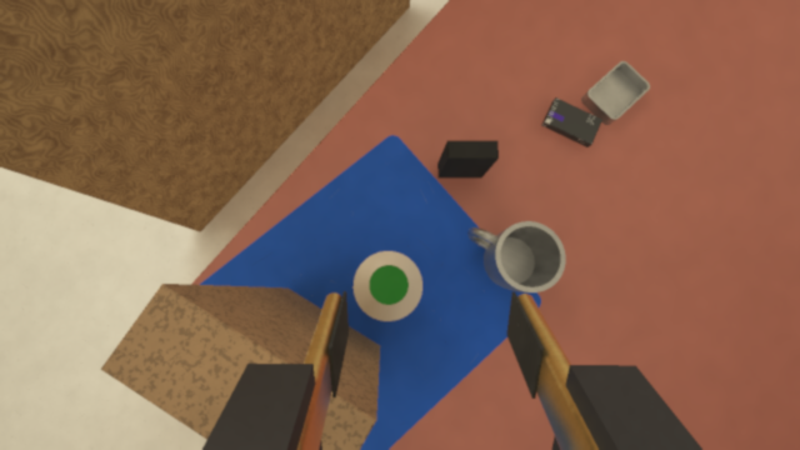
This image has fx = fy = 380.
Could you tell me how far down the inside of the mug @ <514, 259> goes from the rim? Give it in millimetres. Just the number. 56
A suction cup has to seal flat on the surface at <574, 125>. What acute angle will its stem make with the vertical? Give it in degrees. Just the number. 0
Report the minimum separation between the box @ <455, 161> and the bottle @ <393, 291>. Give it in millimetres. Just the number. 109
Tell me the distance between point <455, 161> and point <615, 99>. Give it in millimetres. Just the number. 245
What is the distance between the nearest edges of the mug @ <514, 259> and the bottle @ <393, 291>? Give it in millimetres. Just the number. 71
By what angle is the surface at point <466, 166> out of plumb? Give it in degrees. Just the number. 0
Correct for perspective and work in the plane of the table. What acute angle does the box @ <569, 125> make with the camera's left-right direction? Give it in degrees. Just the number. 27
